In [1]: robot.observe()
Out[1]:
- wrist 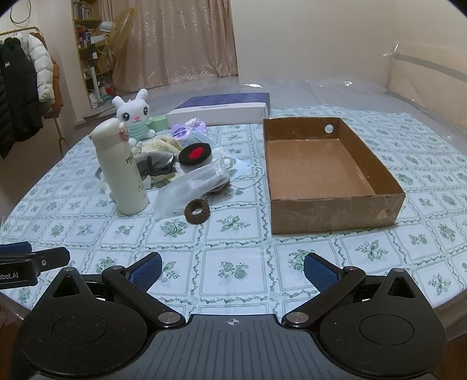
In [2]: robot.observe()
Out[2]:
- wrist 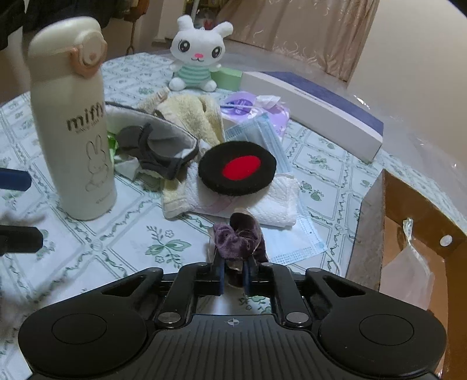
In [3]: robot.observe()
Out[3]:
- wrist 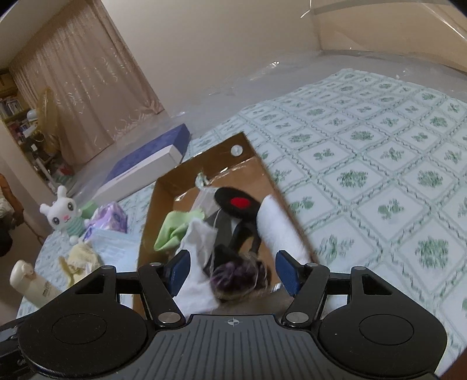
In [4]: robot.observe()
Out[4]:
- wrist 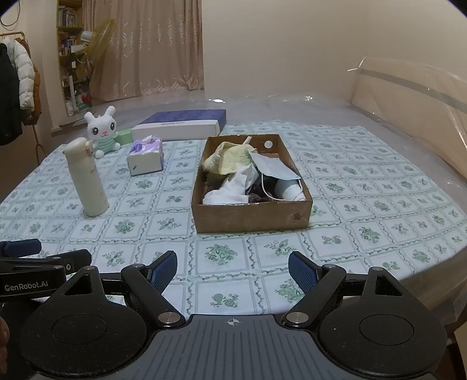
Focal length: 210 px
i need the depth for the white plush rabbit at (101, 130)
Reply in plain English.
Depth: 67.0 cm.

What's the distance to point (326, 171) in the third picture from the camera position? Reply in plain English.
Roughly 34.1 cm.

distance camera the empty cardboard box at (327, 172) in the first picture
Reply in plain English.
Depth: 42.3 cm.

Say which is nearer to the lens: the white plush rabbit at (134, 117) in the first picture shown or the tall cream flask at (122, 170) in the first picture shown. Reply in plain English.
The tall cream flask, it seems.

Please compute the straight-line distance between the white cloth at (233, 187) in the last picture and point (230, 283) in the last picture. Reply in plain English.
Somewhere around 19.0 cm.

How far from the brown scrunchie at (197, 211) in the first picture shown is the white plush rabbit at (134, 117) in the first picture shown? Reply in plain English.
Close to 46.2 cm.

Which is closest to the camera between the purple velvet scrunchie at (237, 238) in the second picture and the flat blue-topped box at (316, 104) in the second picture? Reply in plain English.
The purple velvet scrunchie is closer to the camera.

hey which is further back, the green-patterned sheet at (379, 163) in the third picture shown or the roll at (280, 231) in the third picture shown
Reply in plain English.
The green-patterned sheet, I'd say.

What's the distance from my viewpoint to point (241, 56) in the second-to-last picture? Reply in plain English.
Around 118.3 cm.

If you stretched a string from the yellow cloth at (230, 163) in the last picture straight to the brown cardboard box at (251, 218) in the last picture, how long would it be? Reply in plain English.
Close to 16.9 cm.

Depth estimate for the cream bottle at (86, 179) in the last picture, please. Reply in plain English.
40.1 cm from the camera.

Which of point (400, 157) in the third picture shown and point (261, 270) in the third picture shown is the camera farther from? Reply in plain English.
I'd go with point (400, 157) in the third picture shown.

